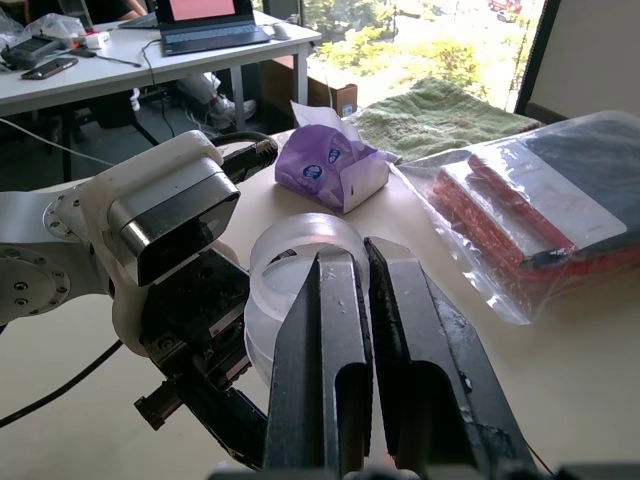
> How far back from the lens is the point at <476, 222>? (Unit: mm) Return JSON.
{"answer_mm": 403}
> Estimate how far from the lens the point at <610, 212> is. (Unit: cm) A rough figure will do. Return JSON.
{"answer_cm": 36}
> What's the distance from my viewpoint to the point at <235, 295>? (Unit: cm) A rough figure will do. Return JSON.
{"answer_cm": 18}
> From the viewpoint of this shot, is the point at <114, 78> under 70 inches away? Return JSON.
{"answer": true}
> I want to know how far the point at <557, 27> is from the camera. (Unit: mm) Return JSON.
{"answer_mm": 795}
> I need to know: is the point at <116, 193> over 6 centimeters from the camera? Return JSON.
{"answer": true}
